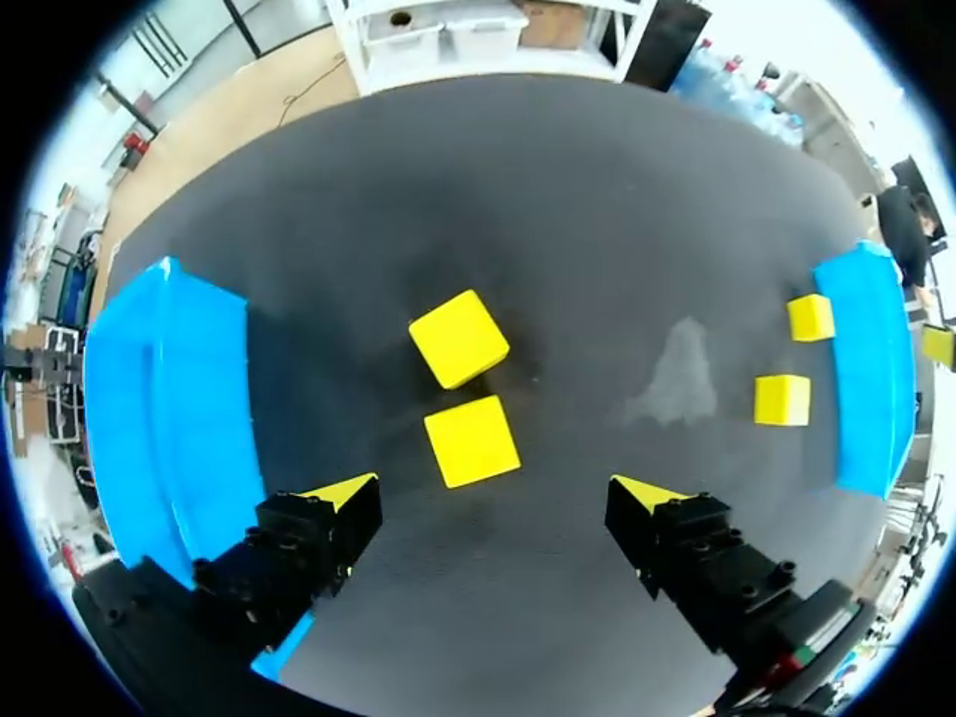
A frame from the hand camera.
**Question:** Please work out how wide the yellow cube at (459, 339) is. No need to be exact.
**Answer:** Around 3cm across.

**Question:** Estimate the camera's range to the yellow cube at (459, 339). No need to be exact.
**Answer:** Roughly 12cm.

